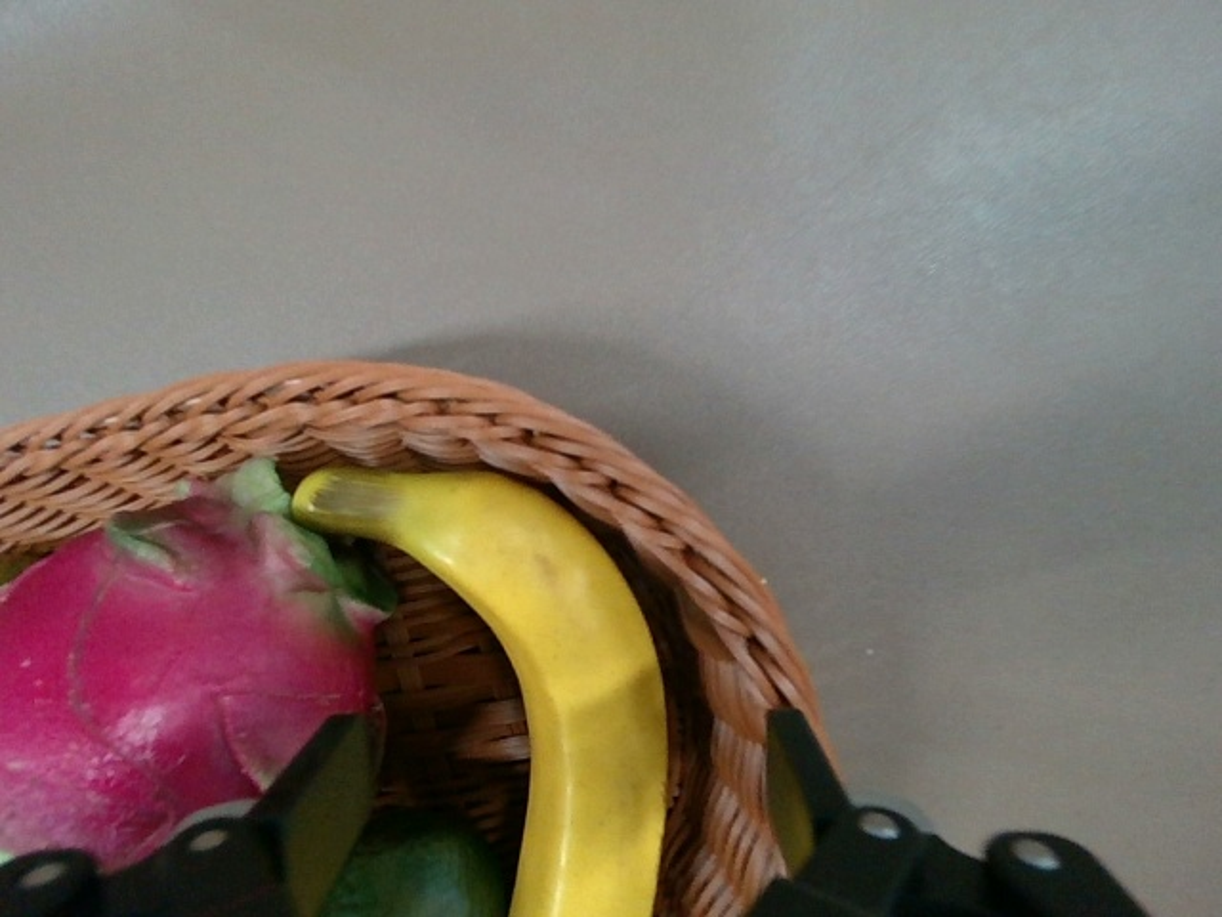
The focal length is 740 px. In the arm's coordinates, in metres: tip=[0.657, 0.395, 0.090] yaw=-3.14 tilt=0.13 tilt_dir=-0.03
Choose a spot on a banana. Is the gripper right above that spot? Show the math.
Banana: at (558, 602)
Where the gripper would land: (584, 685)
Gap right in the picture ≈ -0.006 m
Gap up in the picture ≈ 0.021 m
Picture right, in the arm's axes = (cos(yaw), sin(yaw)) = (cos(-3.14), sin(-3.14)) = (-1.000, -0.002)
Picture up, in the arm's axes = (-sin(yaw), cos(yaw)) = (0.002, -1.000)
Move = gap right · picture right + gap up · picture up = -0.006 · (-1.000, -0.002) + 0.021 · (0.002, -1.000) = (0.006, -0.021) m
Goal = tip + move = (0.657, 0.395) + (0.006, -0.021) = (0.663, 0.374) m
Distance to move = √(0.006² + (-0.021)²) = 0.022 m
Lined up (within 0.02 m)? 0.022 ≥ 0.02, so no
